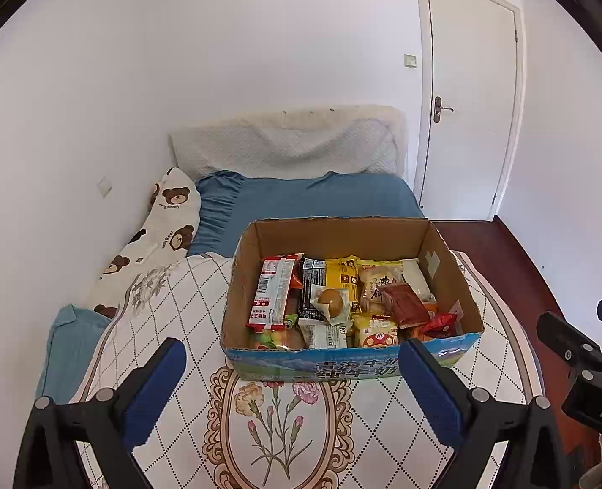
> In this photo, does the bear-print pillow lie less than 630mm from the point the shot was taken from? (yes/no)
no
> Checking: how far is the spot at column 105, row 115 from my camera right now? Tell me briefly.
Roughly 863mm.
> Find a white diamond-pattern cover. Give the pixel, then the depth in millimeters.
column 378, row 425, 268mm
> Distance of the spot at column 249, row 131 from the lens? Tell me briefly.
Around 1460mm.
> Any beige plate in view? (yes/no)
no
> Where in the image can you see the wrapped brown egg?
column 330, row 301
